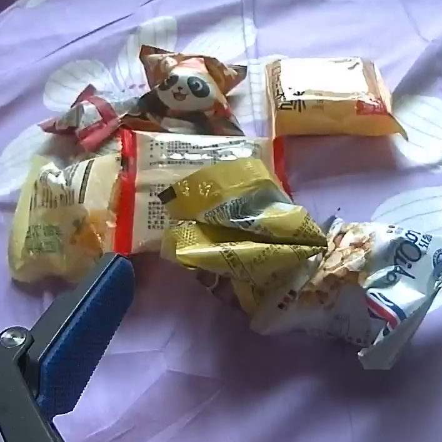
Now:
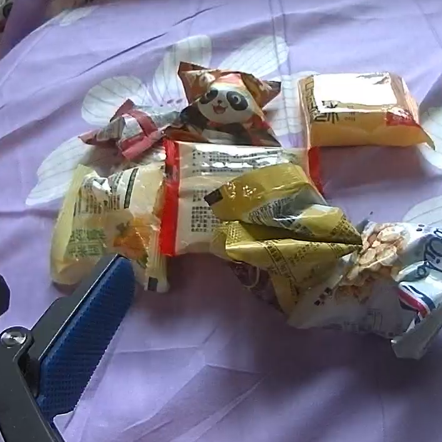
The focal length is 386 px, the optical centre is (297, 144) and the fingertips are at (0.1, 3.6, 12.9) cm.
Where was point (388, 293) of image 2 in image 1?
[356, 300]
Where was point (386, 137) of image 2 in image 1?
[356, 126]
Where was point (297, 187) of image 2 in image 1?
[257, 185]
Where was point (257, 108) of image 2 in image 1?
[220, 95]
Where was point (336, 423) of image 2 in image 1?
[303, 433]
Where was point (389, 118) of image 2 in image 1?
[360, 107]
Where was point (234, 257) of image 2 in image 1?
[187, 262]
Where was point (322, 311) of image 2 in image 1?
[285, 316]
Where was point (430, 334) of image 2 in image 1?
[400, 345]
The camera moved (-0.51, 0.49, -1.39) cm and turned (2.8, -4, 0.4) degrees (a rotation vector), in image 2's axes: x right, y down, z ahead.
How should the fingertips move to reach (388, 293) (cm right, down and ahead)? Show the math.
Same point in image 1: (356, 300)
Lens distortion: large, but it mostly cancels out here
With the camera's turn undone = (356, 300) rotated by (-2.8, 4, -0.4) degrees = (387, 324)
Shift in y = 324 − 293 = 31 px
Pixels from centre = 324 − 144 = 180 px
Depth = (focal length × move down − pixels from centre × move ahead) / shift = (386 × 0.49 − 180 × (-1.39)) / 31 = (189.14 − (-250.2)) / 31 = 439.34 / 31 = 14.2 cm
Right of the camera ≈ 3.6 cm
Down from the camera ≈ 5.9 cm
Offset = (right, down, depth) − fingertips = (3.6, 5.9, 14.2) − (0.1, 3.6, 12.9) = (3.5, 2.3, 1.3) cm
Between the fingers? no
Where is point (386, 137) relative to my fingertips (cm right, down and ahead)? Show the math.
Same point in image 1: (356, 126)
Lens distortion: small
With the camera's turn undone = (356, 126) rotated by (-2.8, 4, -0.4) degrees = (384, 144)
Shift in y = 144 − 137 = 7 px, too small to triangulate
Depth by eye ≈ 24.5 cm
Right of the camera = (x − centre x) × depth / focal length = (386 − 297) × 24.5 / 386 = 5.6 cm
Down from the camera = (y − centre y) × depth / focal length = (137 − 144) × 24.5 / 386 = -0.4 cm
Offset = (right, down, depth) − fingertips = (5.6, -0.4, 24.5) − (0.1, 3.6, 12.9) = (5.5, -4.0, 11.6) cm
Between the fingers? no
